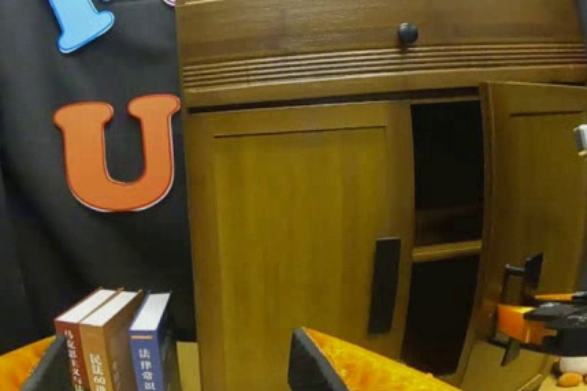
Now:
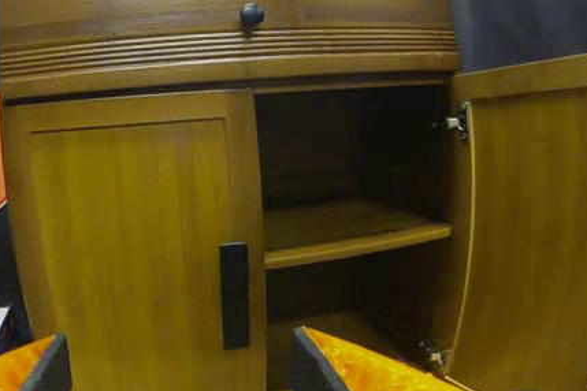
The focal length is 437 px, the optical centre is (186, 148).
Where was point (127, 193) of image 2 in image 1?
[299, 192]
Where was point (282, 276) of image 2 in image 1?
[429, 269]
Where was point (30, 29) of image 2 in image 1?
[211, 44]
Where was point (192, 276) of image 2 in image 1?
[348, 267]
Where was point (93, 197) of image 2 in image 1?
[268, 195]
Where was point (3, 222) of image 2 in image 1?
[176, 216]
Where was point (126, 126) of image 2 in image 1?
[299, 132]
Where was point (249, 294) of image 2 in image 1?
[397, 284]
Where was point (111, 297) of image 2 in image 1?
[275, 284]
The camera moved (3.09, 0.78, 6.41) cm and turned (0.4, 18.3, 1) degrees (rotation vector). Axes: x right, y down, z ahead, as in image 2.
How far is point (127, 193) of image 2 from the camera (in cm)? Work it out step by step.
In image 1: (299, 192)
Lens distortion: too large to triangulate
Depth ≈ 44.4 cm
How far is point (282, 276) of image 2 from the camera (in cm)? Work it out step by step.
In image 1: (429, 269)
Lens distortion: too large to triangulate
Depth ≈ 79.7 cm
